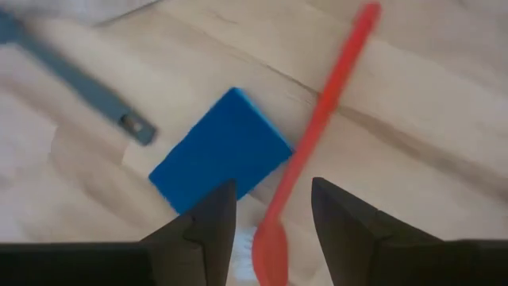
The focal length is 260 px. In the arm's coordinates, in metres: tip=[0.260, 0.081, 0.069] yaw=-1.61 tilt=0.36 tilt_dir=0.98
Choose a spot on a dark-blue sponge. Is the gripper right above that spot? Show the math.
Dark-blue sponge: at (220, 151)
Going straight down, the gripper lands at: (300, 154)
Offset right in the picture ~ -0.059 m
Offset up in the picture ~ 0.000 m
Picture right, in the arm's axes = (cos(yaw), sin(yaw)) = (cos(-1.61), sin(-1.61)) = (-0.039, -0.999)
Picture up, in the arm's axes = (-sin(yaw), cos(yaw)) = (0.999, -0.039)
Move = offset right * picture right + offset up * picture up = -0.059 * (-0.039, -0.999) + 0.000 * (0.999, -0.039) = (0.002, 0.059) m
Goal = tip + move = (0.260, 0.081) + (0.002, 0.059) = (0.262, 0.140) m
Distance to move = sqrt(0.002**2 + 0.059**2) = 0.059 m
Lined up (within 0.02 m)? 0.059 >= 0.02, so no
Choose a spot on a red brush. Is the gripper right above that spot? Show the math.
Red brush: at (322, 119)
Going straight down, the gripper lands at: (300, 154)
Offset right in the picture ~ 0.014 m
Offset up in the picture ~ 0.025 m
Picture right, in the arm's axes = (cos(yaw), sin(yaw)) = (cos(-1.61), sin(-1.61)) = (-0.039, -0.999)
Picture up, in the arm's axes = (-sin(yaw), cos(yaw)) = (0.999, -0.039)
Move = offset right * picture right + offset up * picture up = 0.014 * (-0.039, -0.999) + 0.025 * (0.999, -0.039) = (0.024, -0.015) m
Goal = tip + move = (0.260, 0.081) + (0.024, -0.015) = (0.284, 0.066) m
Distance to move = sqrt(0.024**2 + (-0.015)**2) = 0.028 m
Lined up (within 0.02 m)? 0.028 >= 0.02, so no
